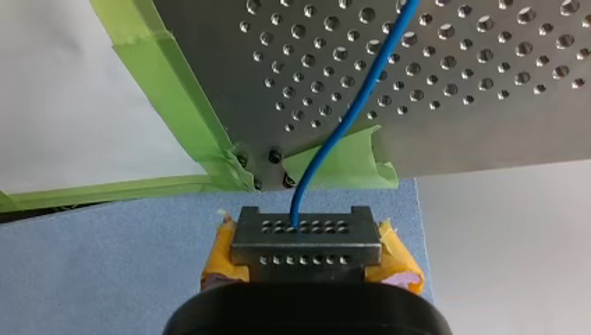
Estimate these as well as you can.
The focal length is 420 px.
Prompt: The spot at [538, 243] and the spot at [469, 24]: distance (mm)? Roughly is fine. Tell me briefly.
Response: approx 474 mm

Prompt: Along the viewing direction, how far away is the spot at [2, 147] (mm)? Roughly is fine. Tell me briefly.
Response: 379 mm from the camera.

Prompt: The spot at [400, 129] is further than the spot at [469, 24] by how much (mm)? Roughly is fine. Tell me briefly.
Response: 63 mm.

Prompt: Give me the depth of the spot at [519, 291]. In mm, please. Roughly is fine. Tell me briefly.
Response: Maybe 662 mm.

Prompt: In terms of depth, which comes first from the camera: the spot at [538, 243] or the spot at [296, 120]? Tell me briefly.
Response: The spot at [296, 120] is closer.

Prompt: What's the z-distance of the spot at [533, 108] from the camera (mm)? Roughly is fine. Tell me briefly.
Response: About 267 mm from the camera.

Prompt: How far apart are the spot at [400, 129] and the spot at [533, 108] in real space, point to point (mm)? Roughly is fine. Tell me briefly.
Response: About 82 mm, straight-line.

